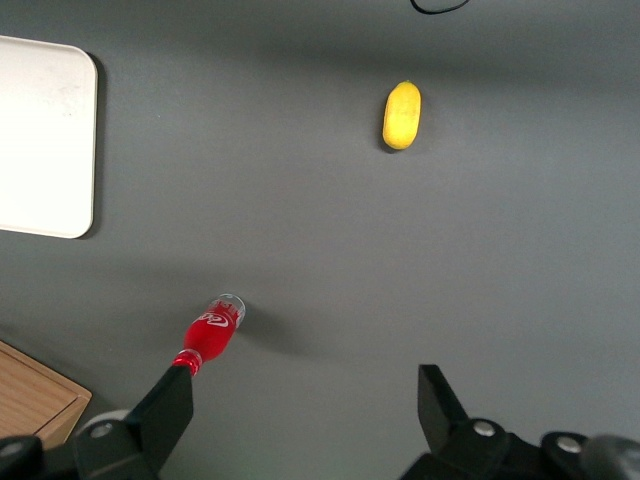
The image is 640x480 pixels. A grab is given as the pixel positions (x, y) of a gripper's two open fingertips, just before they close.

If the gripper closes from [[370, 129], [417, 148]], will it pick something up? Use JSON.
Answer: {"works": true}

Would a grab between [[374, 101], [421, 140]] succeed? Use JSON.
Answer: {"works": true}

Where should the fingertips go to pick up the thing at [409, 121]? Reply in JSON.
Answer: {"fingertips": [[376, 113], [422, 120]]}

